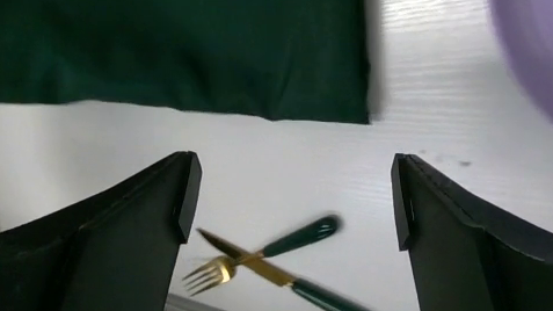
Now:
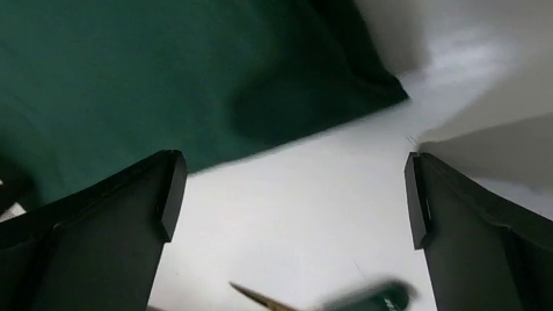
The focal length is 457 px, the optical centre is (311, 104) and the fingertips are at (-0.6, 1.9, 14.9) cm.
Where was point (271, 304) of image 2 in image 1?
[225, 248]
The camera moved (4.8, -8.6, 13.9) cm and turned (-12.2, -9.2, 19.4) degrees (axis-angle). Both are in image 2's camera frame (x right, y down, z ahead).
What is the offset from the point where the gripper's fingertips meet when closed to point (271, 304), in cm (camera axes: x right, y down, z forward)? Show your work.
In image 1: (225, 248)
Lens distortion: small
With the camera's turn undone = (225, 248) rotated by (12.2, 9.2, -19.4) degrees = (334, 154)
Shift in y = 154 - 304 = -150 px
Pixels from centre = 154 - 104 = 50 px
Depth = (focal length * move down - pixels from centre * move ahead) / shift = (457 * (-8.6) - 50 * 13.9) / (-150) = (-3930.2 - 695) / (-150) = -4625.2 / (-150) = 30.8 cm
Right of the camera = (x - centre x) * depth / focal length = (271 - 311) * 30.8 / 457 = -2.7 cm
Down from the camera = (y - centre y) * depth / focal length = (304 - 104) * 30.8 / 457 = 13.5 cm
From the fingertips = (right, down, depth) - fingertips = (-2.7, 13.5, 30.8) - (-0.6, 1.9, 14.9) = (-2.1, 11.6, 15.9) cm
Would closing now pinch that exact spot? no
